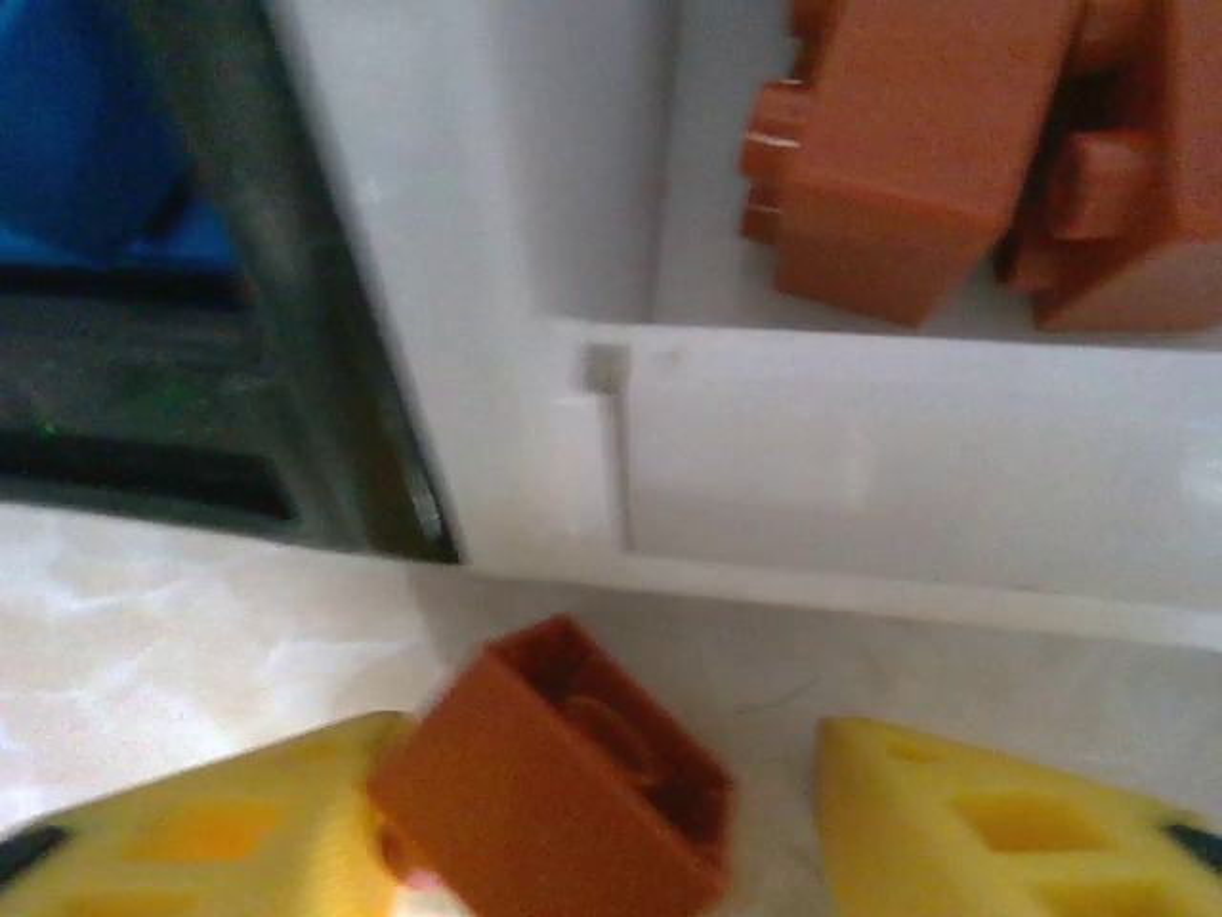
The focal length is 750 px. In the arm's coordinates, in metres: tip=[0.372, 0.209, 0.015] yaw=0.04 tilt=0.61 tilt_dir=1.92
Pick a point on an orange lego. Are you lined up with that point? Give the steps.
Orange lego: at (1114, 247)
Spot straight below the gripper: (616, 750)
Offset right in the image ≈ 0.051 m
Offset up in the image ≈ 0.052 m
Image right, in the arm's axes = (cos(yaw), sin(yaw)) = (cos(0.04), sin(0.04)) = (0.999, 0.040)
Image up, in the arm's axes = (-sin(yaw), cos(yaw)) = (-0.040, 0.999)
Move = offset right × image right + offset up × image up = 0.051 × (0.999, 0.040) + 0.052 × (-0.040, 0.999) = (0.049, 0.054) m
Target = tip + move = (0.372, 0.209) + (0.049, 0.054) = (0.421, 0.263) m
Distance to move = √(0.049² + 0.054²) = 0.073 m
Lined up (within 0.02 m)? 0.073 ≥ 0.02, so no
